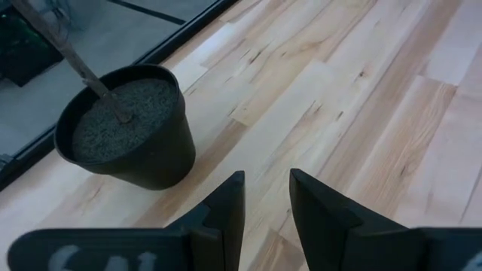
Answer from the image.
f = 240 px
From the wrist camera view, how far is the plant pot at (154, 165) from the fingertips, in cm? Round it. From the fingertips, the distance to the plant pot at (154, 165) comes to 15cm.
